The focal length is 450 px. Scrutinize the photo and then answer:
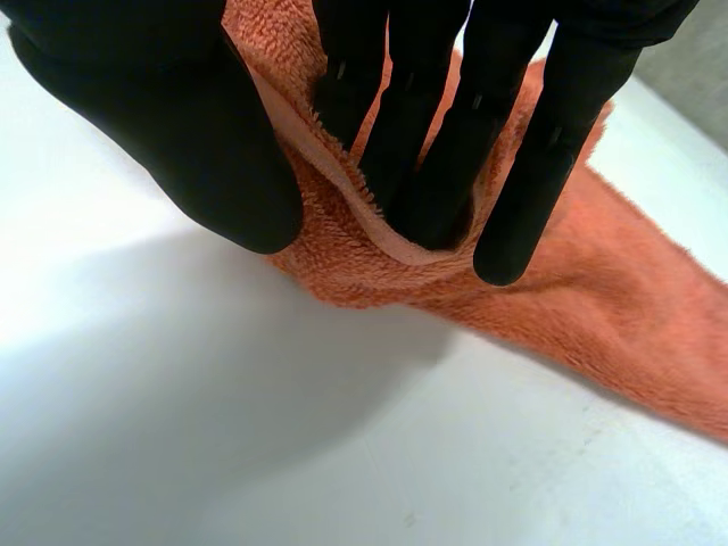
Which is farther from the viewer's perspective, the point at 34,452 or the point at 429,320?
the point at 429,320

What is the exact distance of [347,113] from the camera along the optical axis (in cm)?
13.0

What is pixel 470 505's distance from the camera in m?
0.12

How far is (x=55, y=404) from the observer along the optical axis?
10.5 centimetres

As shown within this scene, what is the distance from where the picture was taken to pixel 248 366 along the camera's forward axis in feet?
0.41

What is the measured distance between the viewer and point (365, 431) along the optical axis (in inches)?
4.94

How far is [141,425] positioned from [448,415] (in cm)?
8.5

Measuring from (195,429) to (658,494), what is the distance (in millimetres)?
152

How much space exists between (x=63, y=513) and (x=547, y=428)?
0.448 ft

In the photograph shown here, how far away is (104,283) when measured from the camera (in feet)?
0.40

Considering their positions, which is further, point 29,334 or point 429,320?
point 429,320

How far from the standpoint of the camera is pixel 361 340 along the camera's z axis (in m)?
0.14

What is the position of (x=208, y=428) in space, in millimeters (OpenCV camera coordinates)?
(-38, 40, 113)

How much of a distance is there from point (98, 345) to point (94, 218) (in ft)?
0.13

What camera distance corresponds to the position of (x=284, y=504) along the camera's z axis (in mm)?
110

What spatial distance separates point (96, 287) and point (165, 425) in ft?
0.14

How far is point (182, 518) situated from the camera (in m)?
0.10

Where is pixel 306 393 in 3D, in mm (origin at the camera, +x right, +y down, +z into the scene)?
(-15, 35, 125)

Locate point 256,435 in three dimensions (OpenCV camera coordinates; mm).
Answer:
(-27, 43, 116)

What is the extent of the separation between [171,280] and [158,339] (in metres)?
0.02

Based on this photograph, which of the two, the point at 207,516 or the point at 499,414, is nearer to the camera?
the point at 207,516
